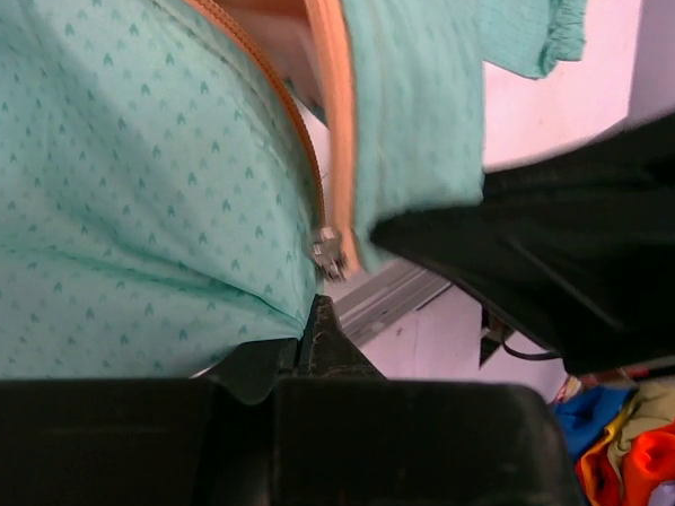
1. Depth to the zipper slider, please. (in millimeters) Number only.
125
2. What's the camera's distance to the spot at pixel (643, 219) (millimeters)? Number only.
106
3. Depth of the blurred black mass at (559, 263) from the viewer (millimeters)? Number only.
129
